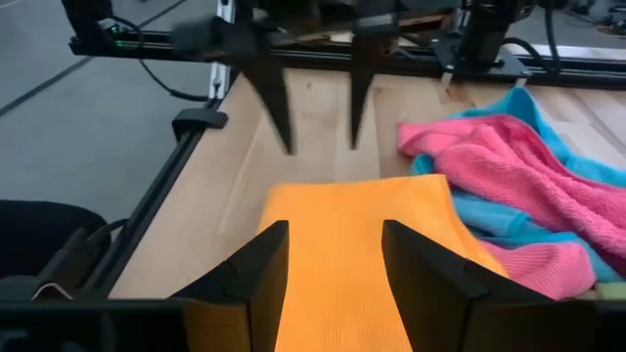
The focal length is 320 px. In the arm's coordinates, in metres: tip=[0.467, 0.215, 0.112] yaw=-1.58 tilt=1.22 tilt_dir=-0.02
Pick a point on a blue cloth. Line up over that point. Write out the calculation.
Blue cloth: pixel (503, 225)
Spot straight below the gripper: (327, 345)
Error right in the image ≈ 0.129 m
Error up in the image ≈ 0.078 m
Image right, in the arm's axes = (cos(yaw), sin(yaw)) = (cos(-1.58), sin(-1.58)) = (-0.009, -1.000)
Image up, in the arm's axes = (-sin(yaw), cos(yaw)) = (1.000, -0.009)
Move = error right × image right + error up × image up = 0.129 × (-0.009, -1.000) + 0.078 × (1.000, -0.009) = (0.077, -0.130) m
Target = tip + move = (0.467, 0.215) + (0.077, -0.130) = (0.544, 0.085) m
Distance to move = √(0.077² + (-0.130)²) = 0.151 m
Lined up to begin with (within 0.02 m)? 0.151 ≥ 0.02, so no
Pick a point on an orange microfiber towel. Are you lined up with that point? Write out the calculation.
Orange microfiber towel: pixel (339, 317)
Spot straight below the gripper: (327, 345)
Error right in the image ≈ 0.008 m
Error up in the image ≈ 0.015 m
Image right, in the arm's axes = (cos(yaw), sin(yaw)) = (cos(-1.58), sin(-1.58)) = (-0.009, -1.000)
Image up, in the arm's axes = (-sin(yaw), cos(yaw)) = (1.000, -0.009)
Move = error right × image right + error up × image up = 0.008 × (-0.009, -1.000) + 0.015 × (1.000, -0.009) = (0.015, -0.008) m
Target = tip + move = (0.467, 0.215) + (0.015, -0.008) = (0.482, 0.207) m
Distance to move = √(0.015² + (-0.008)²) = 0.017 m
Lined up (within 0.02 m)? 0.017 < 0.02, so yes
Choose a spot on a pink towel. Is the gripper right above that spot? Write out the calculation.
Pink towel: pixel (492, 155)
Spot straight below the gripper: (327, 345)
Error right in the image ≈ 0.144 m
Error up in the image ≈ 0.143 m
Image right, in the arm's axes = (cos(yaw), sin(yaw)) = (cos(-1.58), sin(-1.58)) = (-0.009, -1.000)
Image up, in the arm's axes = (-sin(yaw), cos(yaw)) = (1.000, -0.009)
Move = error right × image right + error up × image up = 0.144 × (-0.009, -1.000) + 0.143 × (1.000, -0.009) = (0.142, -0.145) m
Target = tip + move = (0.467, 0.215) + (0.142, -0.145) = (0.609, 0.070) m
Distance to move = √(0.142² + (-0.145)²) = 0.203 m
Lined up (within 0.02 m)? 0.203 ≥ 0.02, so no
